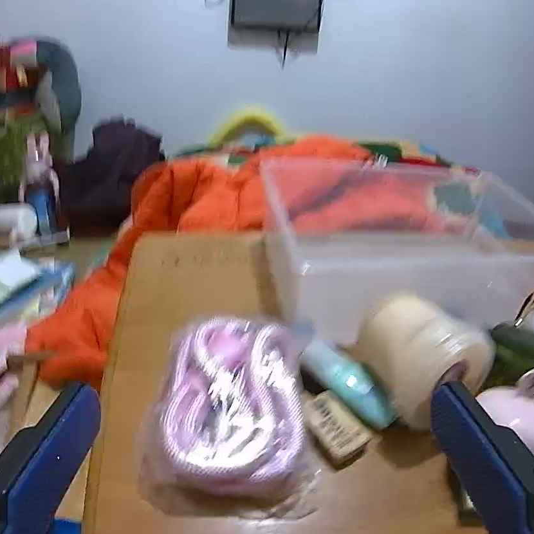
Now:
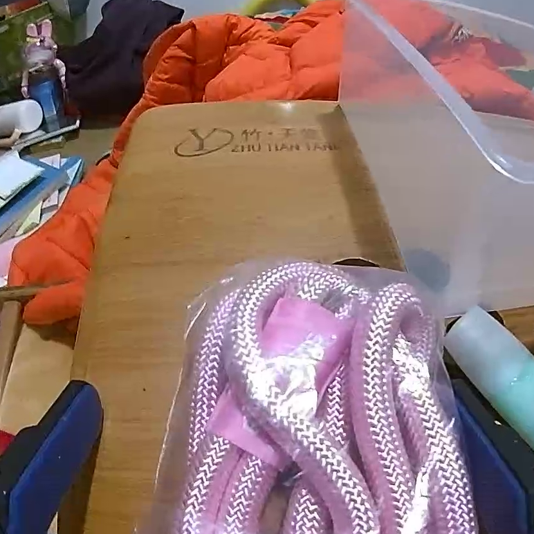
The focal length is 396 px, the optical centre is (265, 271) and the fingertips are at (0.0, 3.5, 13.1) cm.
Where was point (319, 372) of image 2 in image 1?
[232, 363]
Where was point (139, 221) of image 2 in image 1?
[141, 302]
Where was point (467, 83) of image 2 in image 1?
[363, 211]
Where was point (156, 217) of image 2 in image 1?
[150, 300]
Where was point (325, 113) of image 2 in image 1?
[254, 241]
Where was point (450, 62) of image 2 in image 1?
[360, 192]
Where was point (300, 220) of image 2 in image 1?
[232, 303]
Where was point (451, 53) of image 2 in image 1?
[364, 185]
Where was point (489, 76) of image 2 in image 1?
[392, 200]
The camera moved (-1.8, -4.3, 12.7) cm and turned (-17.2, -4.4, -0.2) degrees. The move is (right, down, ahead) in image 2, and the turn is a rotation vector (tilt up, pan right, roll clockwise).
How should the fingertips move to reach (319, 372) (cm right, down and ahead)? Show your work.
In image 1: (232, 363)
Lens distortion: small
Corrected for the turn = (232, 363) rotated by (17.2, 4.4, 0.2) degrees = (263, 242)
Shift in y = 242 - 372 = -130 px
Pixels from centre = 242 - 271 = -29 px
Depth = (focal length * move down - pixels from centre * move ahead) / shift = (396 * (-4.3) - (-29) * 12.7) / (-130) = (-1702.8 - (-368.3)) / (-130) = -1334.5 / (-130) = 10.3 cm
Right of the camera = (x - centre x) * depth / focal length = (319 - 265) * 10.3 / 396 = 1.4 cm
Down from the camera = (y - centre y) * depth / focal length = (372 - 271) * 10.3 / 396 = 2.6 cm
Offset = (right, down, depth) - fingertips = (1.4, 2.6, 10.3) - (0.0, 3.5, 13.1) = (1.4, -0.9, -2.8) cm
Between the fingers? maybe
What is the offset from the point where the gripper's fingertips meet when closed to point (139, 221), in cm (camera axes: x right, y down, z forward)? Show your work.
In image 1: (141, 302)
Lens distortion: too large to triangulate
Depth by eye ≈ 16.0 cm
Right of the camera ≈ -5.3 cm
Down from the camera ≈ -2.1 cm
Offset = (right, down, depth) - fingertips = (-5.3, -2.1, 16.0) - (0.0, 3.5, 13.1) = (-5.3, -5.6, 2.9) cm
Between the fingers? no
